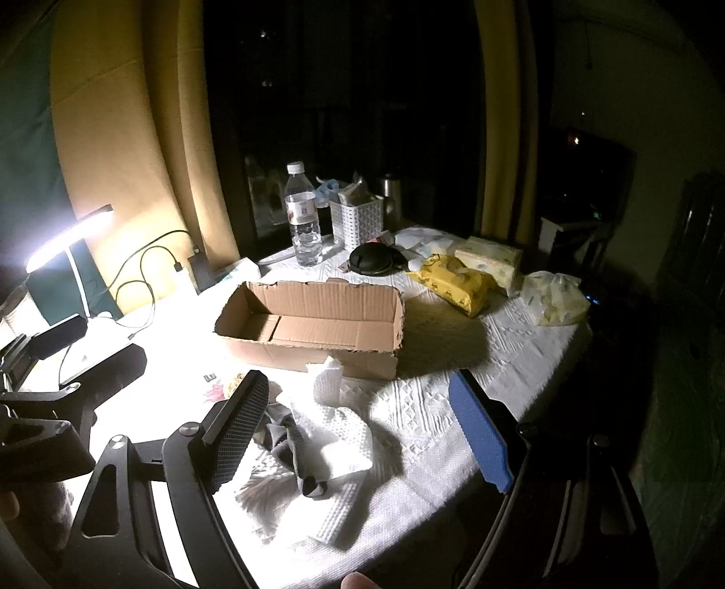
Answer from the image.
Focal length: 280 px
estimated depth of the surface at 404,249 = 0.620 m
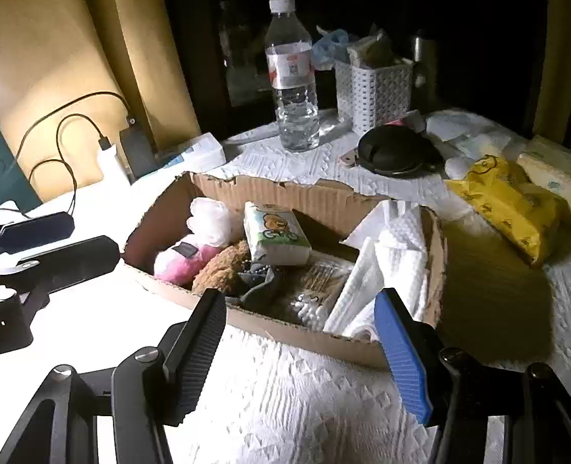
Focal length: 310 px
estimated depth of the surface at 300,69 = 0.363 m
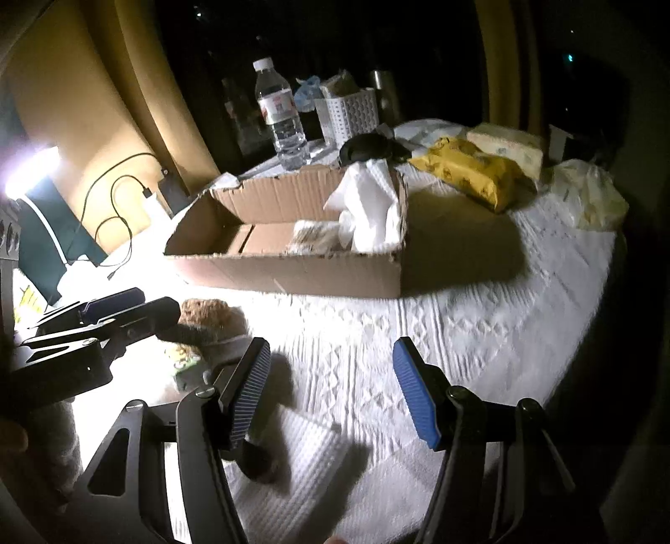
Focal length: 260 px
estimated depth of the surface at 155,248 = 0.383 m
